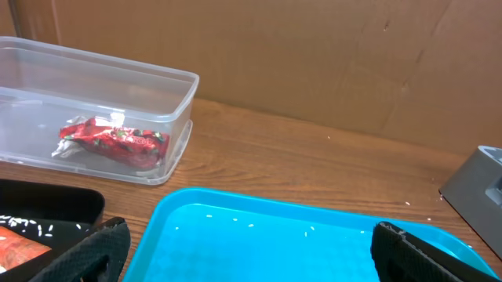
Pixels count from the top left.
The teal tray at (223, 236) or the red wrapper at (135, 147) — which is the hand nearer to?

The teal tray

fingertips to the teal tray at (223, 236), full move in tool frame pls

Left: 31 mm, down: 152 mm, forward: 142 mm

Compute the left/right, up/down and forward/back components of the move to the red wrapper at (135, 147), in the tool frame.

Left: 139 mm, down: 68 mm, forward: 200 mm

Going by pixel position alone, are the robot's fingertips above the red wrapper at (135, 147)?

No

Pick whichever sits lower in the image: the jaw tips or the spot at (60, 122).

The jaw tips

